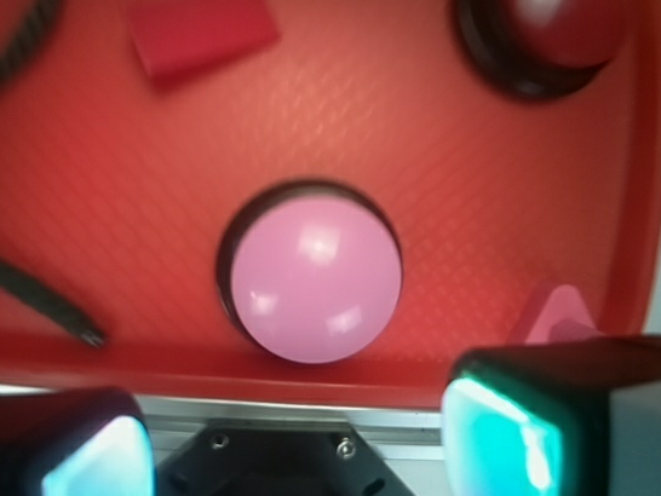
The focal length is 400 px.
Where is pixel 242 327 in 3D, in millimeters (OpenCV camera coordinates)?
(-37, 34, 168)

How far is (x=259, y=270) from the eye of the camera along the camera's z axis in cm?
15.9

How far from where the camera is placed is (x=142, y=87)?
174 mm

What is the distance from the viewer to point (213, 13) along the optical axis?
0.547 feet

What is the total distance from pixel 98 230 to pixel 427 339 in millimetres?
172

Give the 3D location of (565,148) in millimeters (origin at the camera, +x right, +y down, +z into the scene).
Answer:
(124, -53, 214)

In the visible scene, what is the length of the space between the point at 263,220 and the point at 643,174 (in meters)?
0.209

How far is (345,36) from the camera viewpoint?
0.616ft

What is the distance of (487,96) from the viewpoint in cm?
20.3

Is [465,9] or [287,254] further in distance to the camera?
[465,9]

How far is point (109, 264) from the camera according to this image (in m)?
0.180

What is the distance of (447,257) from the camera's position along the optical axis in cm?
20.8

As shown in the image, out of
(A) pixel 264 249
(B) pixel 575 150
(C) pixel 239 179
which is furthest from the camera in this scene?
(B) pixel 575 150

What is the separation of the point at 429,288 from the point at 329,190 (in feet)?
0.256

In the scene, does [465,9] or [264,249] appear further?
[465,9]

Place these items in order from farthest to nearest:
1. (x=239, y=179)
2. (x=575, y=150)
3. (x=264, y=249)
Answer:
(x=575, y=150) → (x=239, y=179) → (x=264, y=249)

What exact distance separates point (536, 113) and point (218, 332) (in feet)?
0.643

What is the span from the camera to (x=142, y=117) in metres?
0.176

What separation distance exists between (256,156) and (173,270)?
2.62 inches

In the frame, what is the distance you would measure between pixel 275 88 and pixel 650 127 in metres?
0.203

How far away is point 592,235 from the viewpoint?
8.76 inches

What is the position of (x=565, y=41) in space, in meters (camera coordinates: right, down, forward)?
(0.105, -0.092, 0.177)

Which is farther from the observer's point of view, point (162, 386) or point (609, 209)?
point (609, 209)
